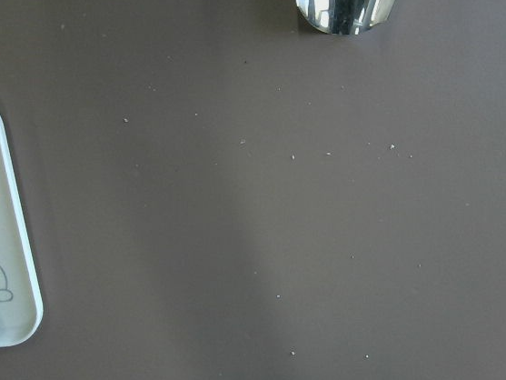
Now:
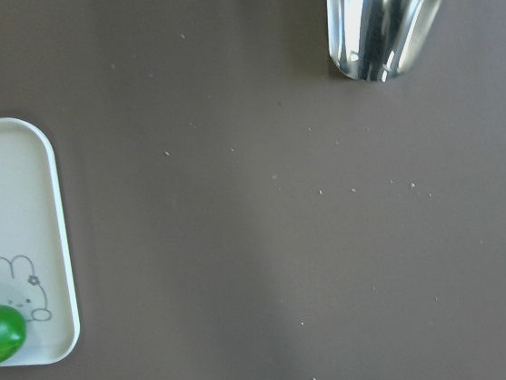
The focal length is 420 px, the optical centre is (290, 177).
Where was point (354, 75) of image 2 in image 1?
[325, 29]
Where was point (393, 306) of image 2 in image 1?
[374, 277]
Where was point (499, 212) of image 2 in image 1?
[483, 174]
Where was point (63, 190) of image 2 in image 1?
[16, 162]
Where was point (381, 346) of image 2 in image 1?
[362, 318]
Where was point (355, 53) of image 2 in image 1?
[325, 5]
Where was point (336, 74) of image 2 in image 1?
[306, 28]
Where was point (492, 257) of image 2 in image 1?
[477, 222]
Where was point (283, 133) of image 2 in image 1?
[251, 94]
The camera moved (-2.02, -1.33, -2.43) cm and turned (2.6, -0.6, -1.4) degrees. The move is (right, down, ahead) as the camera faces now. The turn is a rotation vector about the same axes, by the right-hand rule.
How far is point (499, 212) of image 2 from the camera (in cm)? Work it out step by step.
In image 1: (483, 174)
Lens distortion: small
With the camera's turn undone = (483, 174) rotated by (-2.6, 0.6, 1.4) degrees = (488, 198)
Parallax in y = 198 - 212 = -14 px
Pixels from centre = 198 - 177 = 21 px
Depth = (focal length × move down - pixels from centre × move ahead) / parallax = (420 × (-1.33) - 21 × (-2.43)) / (-14) = (-558.6 - (-51.03)) / (-14) = -507.57 / (-14) = 36.3 cm
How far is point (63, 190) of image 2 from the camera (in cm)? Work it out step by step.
In image 1: (16, 162)
Lens distortion: small
With the camera's turn undone = (16, 162) rotated by (-2.6, 0.6, 1.4) degrees = (23, 175)
Parallax in x = 23 - 63 = -40 px
Pixels from centre = 23 - 290 = -267 px
Depth = (focal length × move right - pixels from centre × move ahead) / parallax = (420 × (-2.02) - (-267) × (-2.43)) / (-40) = (-848.4 - 648.81) / (-40) = -1497.21 / (-40) = 37.4 cm
